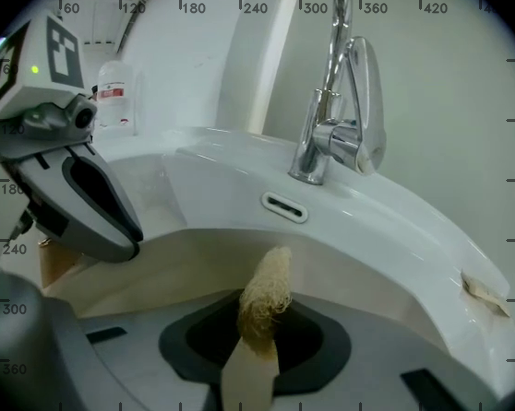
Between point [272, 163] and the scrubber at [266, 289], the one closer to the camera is the scrubber at [266, 289].
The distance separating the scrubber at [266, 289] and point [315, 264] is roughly 2.7 in.
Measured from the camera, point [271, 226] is 6.2 in away.
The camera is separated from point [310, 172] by 6.4 in.
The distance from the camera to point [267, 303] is 2.8 in.
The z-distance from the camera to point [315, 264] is 5.0 in.
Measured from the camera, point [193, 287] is 5.0 in away.
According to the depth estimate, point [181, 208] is 9.4 in from the camera.
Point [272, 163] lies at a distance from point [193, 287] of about 8.0 in.
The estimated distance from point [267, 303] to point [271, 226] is 3.6 in.
